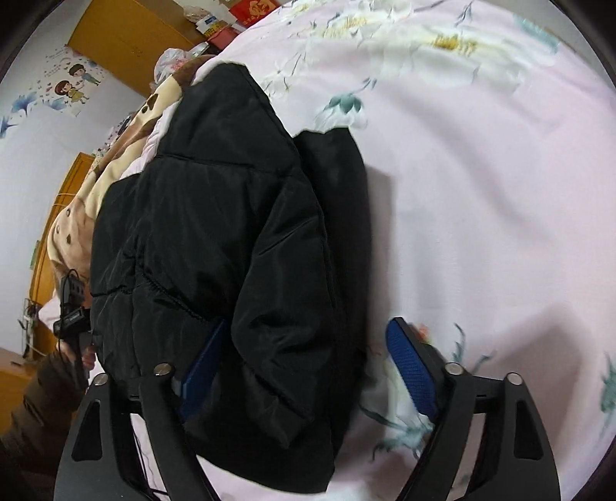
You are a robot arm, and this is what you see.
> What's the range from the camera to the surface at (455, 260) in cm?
10 cm.
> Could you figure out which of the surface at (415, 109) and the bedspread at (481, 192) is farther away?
The surface at (415, 109).
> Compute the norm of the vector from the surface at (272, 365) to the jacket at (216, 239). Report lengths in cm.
6 cm.
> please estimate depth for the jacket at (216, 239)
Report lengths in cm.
11 cm.
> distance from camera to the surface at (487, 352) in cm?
8 cm.
